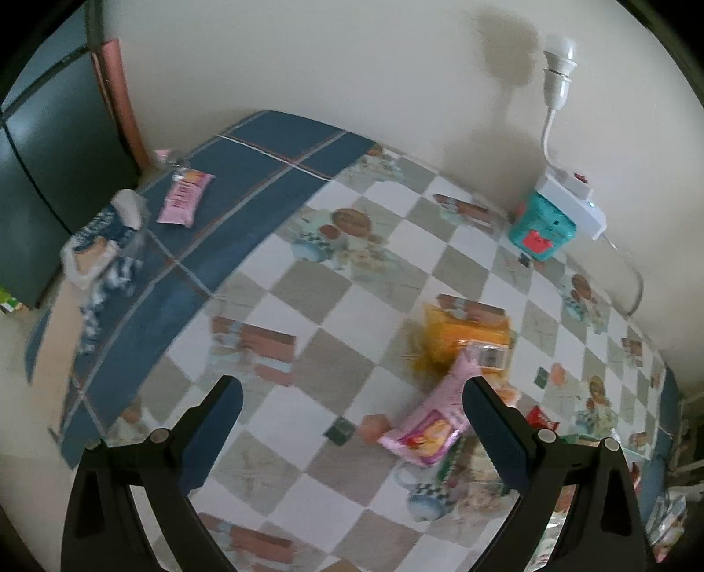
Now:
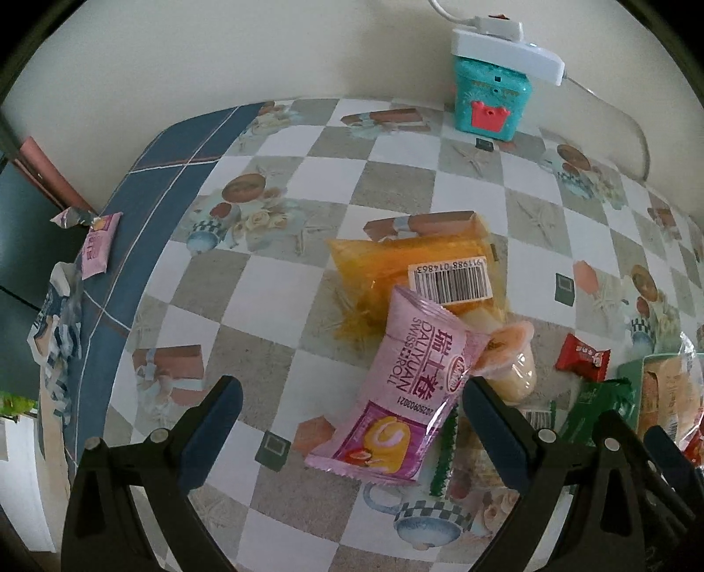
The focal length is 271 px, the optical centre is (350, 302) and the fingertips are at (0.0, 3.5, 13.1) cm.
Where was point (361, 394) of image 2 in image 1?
[427, 404]
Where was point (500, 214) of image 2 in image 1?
[518, 316]
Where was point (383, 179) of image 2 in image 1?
[455, 264]
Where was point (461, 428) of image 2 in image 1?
[466, 440]
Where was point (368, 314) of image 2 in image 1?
[432, 357]
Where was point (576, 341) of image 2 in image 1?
[539, 411]
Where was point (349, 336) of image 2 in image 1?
[413, 367]
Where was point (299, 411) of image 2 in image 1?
[367, 407]
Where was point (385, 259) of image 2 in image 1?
[460, 331]
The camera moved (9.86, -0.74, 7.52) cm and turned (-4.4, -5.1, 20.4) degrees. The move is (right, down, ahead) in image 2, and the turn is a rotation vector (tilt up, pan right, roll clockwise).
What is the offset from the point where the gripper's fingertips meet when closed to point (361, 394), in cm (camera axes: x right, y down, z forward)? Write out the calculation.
Match in image 1: (427, 404)
Lens distortion: too large to triangulate
Estimated depth ≈ 12.9 cm
Right of the camera ≈ 0.5 cm
Down from the camera ≈ 4.6 cm
From the fingertips = (right, down, depth) − fingertips = (0.5, 4.6, 12.9) − (0.0, 3.5, 13.1) = (0.5, 1.1, -0.2) cm
Between the fingers? maybe
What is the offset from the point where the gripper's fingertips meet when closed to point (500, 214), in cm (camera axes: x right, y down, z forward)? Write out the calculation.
Match in image 1: (518, 316)
Lens distortion: too large to triangulate
Estimated depth ≈ 19.5 cm
Right of the camera ≈ 12.6 cm
Down from the camera ≈ -7.5 cm
From the fingertips = (right, down, depth) − fingertips = (12.6, -7.5, 19.5) − (0.0, 3.5, 13.1) = (12.6, -11.0, 6.4) cm
Between the fingers? no
